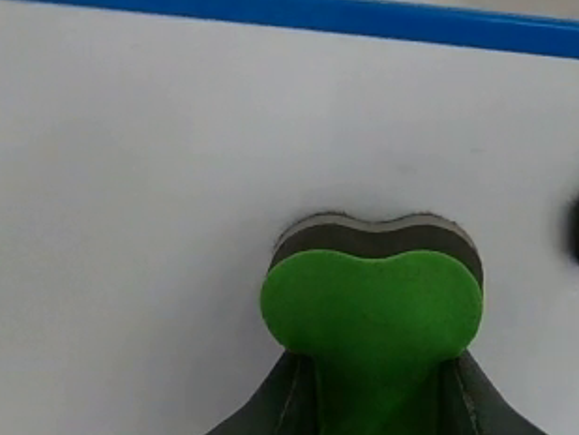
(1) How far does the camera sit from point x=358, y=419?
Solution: about 13.4 centimeters
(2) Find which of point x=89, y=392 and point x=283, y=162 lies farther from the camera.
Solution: point x=89, y=392
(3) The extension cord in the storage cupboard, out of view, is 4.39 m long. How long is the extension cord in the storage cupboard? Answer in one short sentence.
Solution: The extension cord is 4.39 m long.
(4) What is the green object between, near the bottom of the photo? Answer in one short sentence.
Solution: The green object is between two dark gripper fingers.
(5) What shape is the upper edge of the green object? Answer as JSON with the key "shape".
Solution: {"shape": "two rounded lobes with a shallow dip between them"}
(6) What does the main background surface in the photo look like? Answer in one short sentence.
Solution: It is a smooth, plain white surface, like a whiteboard.
